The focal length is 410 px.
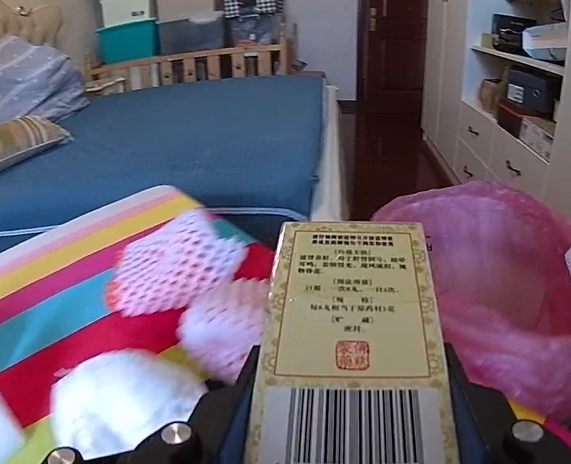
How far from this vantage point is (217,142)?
1.099m

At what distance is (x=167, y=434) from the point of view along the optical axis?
0.076 metres

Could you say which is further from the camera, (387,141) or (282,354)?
(387,141)

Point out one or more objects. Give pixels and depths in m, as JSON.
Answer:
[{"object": "yellow carton", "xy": [352, 349], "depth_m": 0.102}, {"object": "crumpled white wad", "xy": [118, 402], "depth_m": 0.163}]

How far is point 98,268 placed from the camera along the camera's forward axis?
14.00 inches

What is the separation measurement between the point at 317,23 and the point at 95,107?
2.530 m

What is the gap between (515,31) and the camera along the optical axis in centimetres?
145.4

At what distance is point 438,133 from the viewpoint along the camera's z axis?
7.906ft

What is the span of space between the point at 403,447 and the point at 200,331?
0.524ft

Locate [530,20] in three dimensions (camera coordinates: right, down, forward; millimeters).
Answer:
(1132, -1066, 1514)

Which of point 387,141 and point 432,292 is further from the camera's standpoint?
point 387,141

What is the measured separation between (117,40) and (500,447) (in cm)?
374.1

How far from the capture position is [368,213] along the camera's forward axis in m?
2.049

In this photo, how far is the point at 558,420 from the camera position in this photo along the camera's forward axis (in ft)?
0.650

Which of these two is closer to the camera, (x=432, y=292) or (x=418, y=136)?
(x=432, y=292)

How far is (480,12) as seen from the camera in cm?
165.2

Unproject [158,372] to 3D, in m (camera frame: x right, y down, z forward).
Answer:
(-0.062, 0.064, 0.178)

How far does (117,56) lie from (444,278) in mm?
3538
